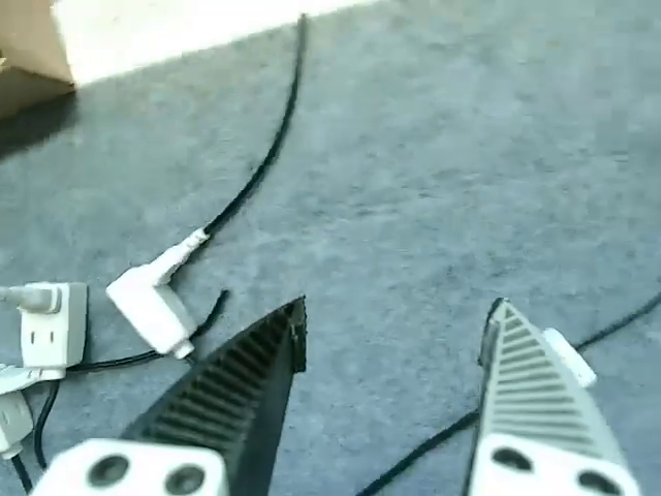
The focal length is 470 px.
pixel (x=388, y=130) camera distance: 243 mm.
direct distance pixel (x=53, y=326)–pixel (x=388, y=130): 217 mm.
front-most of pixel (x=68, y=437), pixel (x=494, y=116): Pixel (x=494, y=116).
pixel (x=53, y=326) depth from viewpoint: 267 mm.
